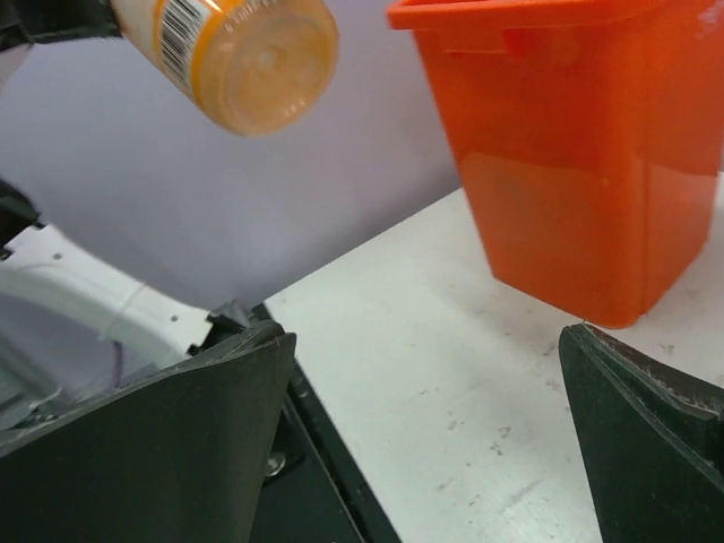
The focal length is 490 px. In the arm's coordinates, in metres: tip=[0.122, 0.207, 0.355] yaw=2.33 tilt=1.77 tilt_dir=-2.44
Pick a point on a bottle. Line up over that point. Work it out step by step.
Bottle: at (242, 51)
Spot straight below the gripper: below the image
Error right in the image ≈ -0.042 m
Error up in the image ≈ 0.070 m
Image right, in the arm's axes = (cos(yaw), sin(yaw)) = (cos(2.33), sin(2.33)) = (-0.688, 0.725)
Image up, in the arm's axes = (-sin(yaw), cos(yaw)) = (-0.725, -0.688)
Move = error right * image right + error up * image up = -0.042 * (-0.688, 0.725) + 0.070 * (-0.725, -0.688) = (-0.022, -0.079) m
Goal = tip + move = (0.122, 0.207) + (-0.022, -0.079) = (0.100, 0.128) m
Length of the move = sqrt((-0.022)^2 + (-0.079)^2) = 0.082 m
Lined up to begin with (within 0.02 m)? 0.082 >= 0.02, so no
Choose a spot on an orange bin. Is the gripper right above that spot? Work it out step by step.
Orange bin: at (583, 85)
Spot straight below the gripper: below the image
Error right in the image ≈ 0.117 m
Error up in the image ≈ 0.302 m
Image right, in the arm's axes = (cos(yaw), sin(yaw)) = (cos(2.33), sin(2.33)) = (-0.688, 0.725)
Image up, in the arm's axes = (-sin(yaw), cos(yaw)) = (-0.725, -0.688)
Move = error right * image right + error up * image up = 0.117 * (-0.688, 0.725) + 0.302 * (-0.725, -0.688) = (-0.299, -0.123) m
Goal = tip + move = (0.122, 0.207) + (-0.299, -0.123) = (-0.177, 0.084) m
Length of the move = sqrt((-0.299)^2 + (-0.123)^2) = 0.323 m
Lined up (within 0.02 m)? 0.323 >= 0.02, so no
